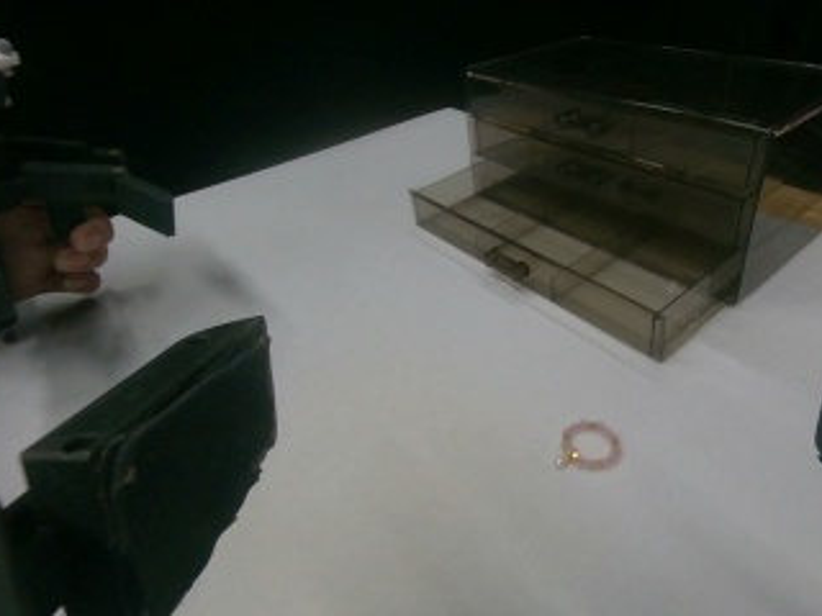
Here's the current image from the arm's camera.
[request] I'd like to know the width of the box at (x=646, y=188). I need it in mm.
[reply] 262
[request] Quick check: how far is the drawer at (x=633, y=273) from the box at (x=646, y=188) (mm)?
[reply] 56
